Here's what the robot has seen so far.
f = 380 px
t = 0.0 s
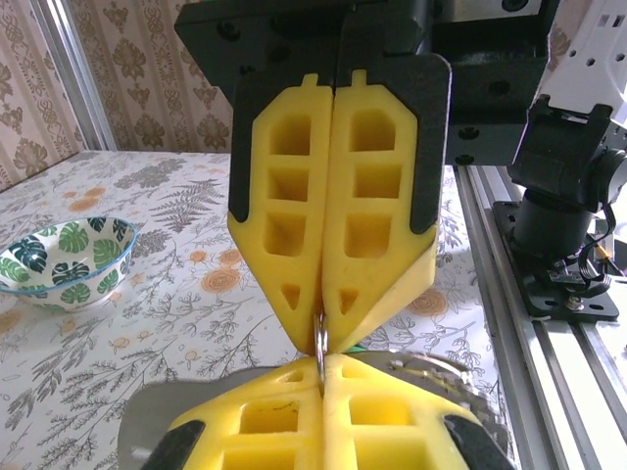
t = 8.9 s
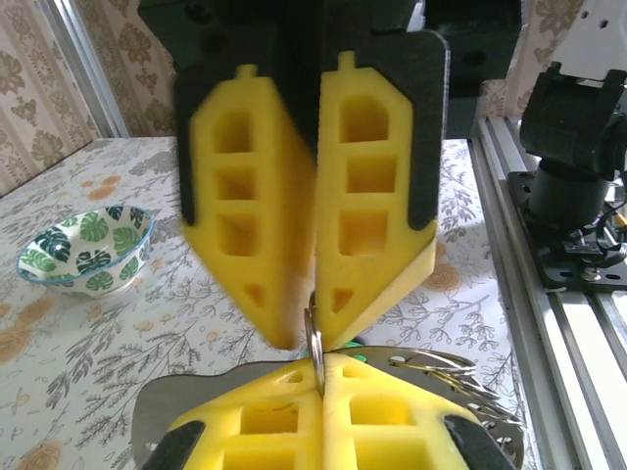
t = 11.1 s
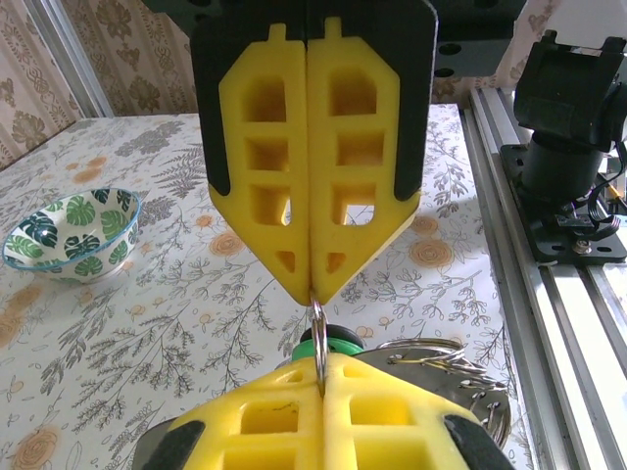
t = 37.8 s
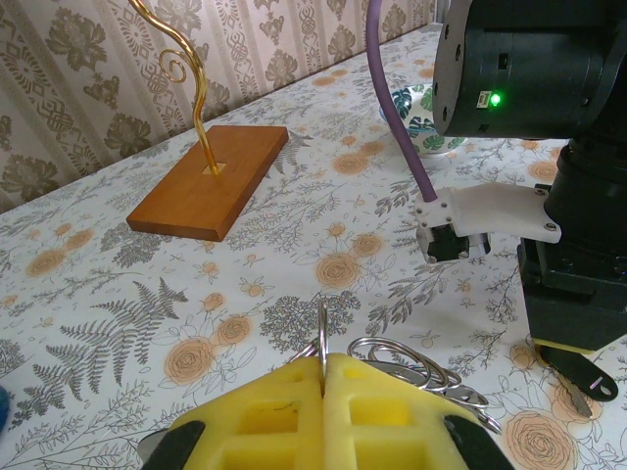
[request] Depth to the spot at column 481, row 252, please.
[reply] 22.3 cm.
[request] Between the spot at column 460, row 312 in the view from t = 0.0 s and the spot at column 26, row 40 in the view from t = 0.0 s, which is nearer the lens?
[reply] The spot at column 460, row 312 in the view from t = 0.0 s.
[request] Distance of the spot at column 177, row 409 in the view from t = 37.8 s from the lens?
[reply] 27.8 cm.
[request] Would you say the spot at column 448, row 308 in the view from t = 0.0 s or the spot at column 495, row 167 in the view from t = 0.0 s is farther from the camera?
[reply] The spot at column 495, row 167 in the view from t = 0.0 s.
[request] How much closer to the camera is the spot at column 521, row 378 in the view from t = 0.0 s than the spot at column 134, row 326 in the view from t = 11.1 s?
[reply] 4.5 cm.
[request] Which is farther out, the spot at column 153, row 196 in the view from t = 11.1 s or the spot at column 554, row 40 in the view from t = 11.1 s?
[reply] The spot at column 153, row 196 in the view from t = 11.1 s.
